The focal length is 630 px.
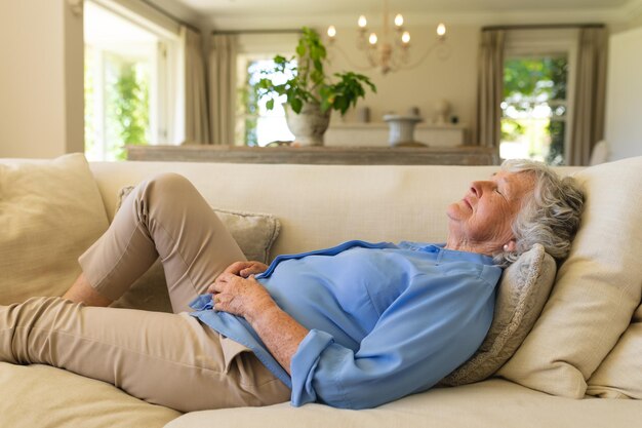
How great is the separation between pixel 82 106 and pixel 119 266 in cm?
271

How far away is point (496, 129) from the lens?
736 centimetres

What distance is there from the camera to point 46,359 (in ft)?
4.69

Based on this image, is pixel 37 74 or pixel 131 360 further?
pixel 37 74

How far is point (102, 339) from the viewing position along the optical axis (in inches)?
55.6

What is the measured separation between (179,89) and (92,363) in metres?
6.41

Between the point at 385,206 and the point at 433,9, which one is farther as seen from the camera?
the point at 433,9

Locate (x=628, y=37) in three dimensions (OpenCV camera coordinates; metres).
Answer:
(3.04, -1.74, 6.27)

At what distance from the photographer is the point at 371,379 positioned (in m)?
1.18

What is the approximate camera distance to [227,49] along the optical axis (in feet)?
25.6

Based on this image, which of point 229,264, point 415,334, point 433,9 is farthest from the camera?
point 433,9

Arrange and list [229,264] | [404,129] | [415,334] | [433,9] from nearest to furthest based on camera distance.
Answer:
1. [415,334]
2. [229,264]
3. [404,129]
4. [433,9]

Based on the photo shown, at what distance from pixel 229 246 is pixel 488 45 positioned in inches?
248

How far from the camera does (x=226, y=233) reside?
5.83 ft

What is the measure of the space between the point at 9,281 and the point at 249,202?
2.37ft

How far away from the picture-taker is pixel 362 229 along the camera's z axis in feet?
6.19

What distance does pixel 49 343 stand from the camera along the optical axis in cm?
143

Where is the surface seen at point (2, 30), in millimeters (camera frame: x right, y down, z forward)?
(-1896, -1093, 3773)

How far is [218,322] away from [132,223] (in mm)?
460

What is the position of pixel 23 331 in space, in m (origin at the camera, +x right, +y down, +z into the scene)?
(-0.68, 0.27, 1.44)

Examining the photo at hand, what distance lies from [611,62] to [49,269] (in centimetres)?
622

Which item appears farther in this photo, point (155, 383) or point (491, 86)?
point (491, 86)

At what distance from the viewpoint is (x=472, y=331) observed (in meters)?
1.27
